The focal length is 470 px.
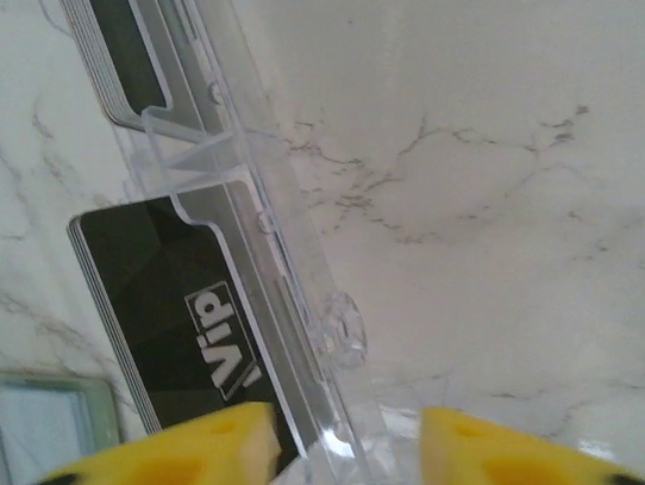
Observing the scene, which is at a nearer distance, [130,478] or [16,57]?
[130,478]

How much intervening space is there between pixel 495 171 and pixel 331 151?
0.209 ft

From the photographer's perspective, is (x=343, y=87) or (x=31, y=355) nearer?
(x=343, y=87)

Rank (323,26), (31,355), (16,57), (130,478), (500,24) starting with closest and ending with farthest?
(130,478) → (500,24) → (323,26) → (16,57) → (31,355)

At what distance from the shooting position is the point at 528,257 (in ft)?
0.554

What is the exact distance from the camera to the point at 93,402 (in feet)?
0.826

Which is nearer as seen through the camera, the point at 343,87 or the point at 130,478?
the point at 130,478

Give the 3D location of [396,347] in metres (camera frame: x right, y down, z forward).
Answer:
(0.031, 0.043, 0.192)

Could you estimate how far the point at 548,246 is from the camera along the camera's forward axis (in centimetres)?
16.6

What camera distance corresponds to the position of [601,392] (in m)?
0.168

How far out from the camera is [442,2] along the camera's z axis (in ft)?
0.542

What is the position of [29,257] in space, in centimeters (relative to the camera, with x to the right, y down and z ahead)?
(-15.7, 0.8, 25.5)

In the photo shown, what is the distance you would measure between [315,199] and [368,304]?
48 millimetres

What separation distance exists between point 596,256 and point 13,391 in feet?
0.974

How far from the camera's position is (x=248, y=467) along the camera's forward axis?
75 mm

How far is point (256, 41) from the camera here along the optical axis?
191mm

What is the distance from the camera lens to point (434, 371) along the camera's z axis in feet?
0.619

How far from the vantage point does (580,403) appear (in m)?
0.171

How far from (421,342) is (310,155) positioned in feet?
0.291

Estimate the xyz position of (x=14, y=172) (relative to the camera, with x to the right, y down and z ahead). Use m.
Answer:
(-0.159, -0.036, 0.248)

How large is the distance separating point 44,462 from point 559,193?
29.3 centimetres

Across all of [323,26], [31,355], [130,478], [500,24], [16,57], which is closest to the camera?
[130,478]

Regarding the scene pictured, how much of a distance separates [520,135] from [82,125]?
0.646 ft
